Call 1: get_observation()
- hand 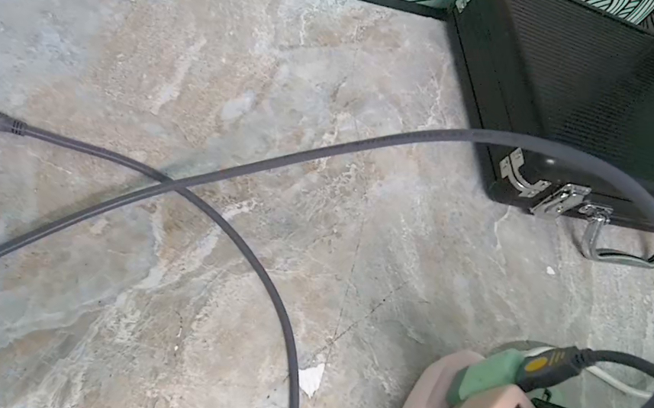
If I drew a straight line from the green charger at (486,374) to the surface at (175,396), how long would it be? roughly 0.169 m
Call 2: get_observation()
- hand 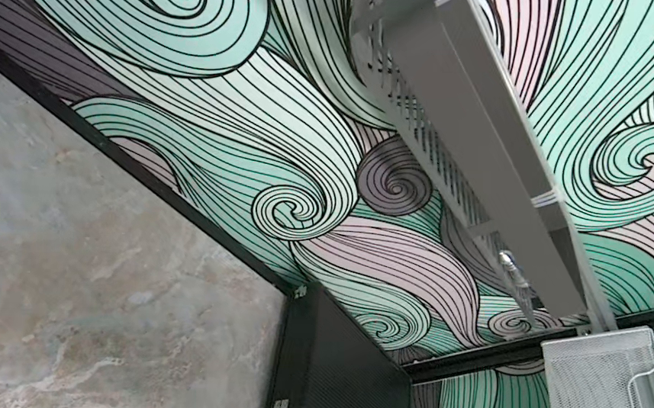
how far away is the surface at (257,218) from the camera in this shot roughly 0.720 m
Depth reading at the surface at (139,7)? roughly 0.503 m
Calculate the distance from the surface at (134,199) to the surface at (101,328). roughly 0.152 m
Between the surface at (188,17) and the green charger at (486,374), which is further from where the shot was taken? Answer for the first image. the surface at (188,17)
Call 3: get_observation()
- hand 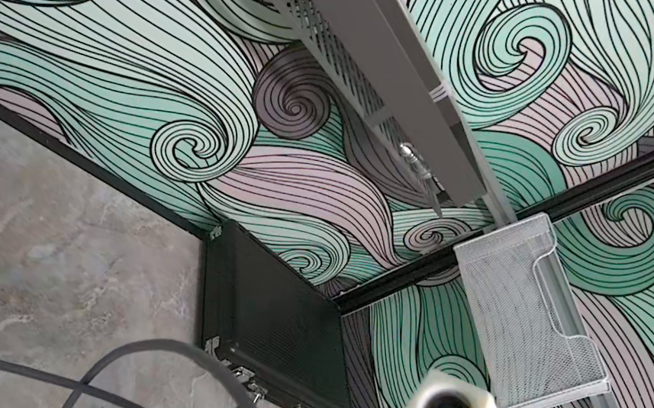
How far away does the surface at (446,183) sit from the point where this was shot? roughly 0.575 m
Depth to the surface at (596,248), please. roughly 0.854 m
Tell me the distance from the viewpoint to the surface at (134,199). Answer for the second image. roughly 0.590 m
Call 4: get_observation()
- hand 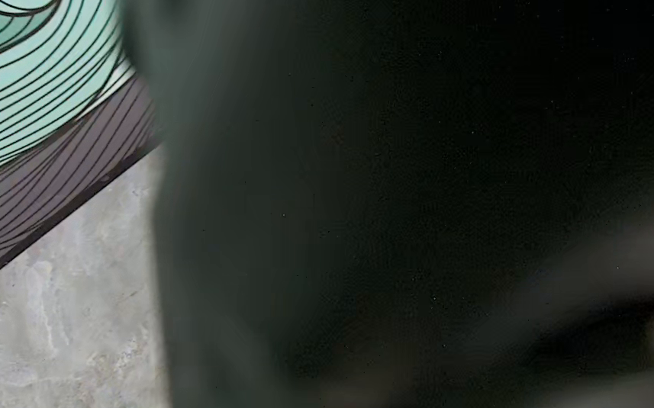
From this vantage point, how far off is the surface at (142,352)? roughly 0.450 m
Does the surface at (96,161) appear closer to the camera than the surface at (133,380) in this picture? no
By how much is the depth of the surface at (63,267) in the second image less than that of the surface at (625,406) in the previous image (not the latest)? 0.246 m
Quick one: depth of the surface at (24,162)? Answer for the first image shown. roughly 0.283 m
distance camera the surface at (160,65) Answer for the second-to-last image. roughly 0.589 m
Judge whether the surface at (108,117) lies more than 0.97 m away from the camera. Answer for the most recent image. no
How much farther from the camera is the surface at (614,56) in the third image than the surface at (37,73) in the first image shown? 0.378 m
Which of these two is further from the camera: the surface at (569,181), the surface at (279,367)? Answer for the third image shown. the surface at (569,181)
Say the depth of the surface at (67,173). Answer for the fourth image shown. roughly 0.577 m
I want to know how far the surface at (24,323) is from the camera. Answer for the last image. roughly 0.517 m
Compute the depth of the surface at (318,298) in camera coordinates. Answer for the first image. roughly 0.323 m
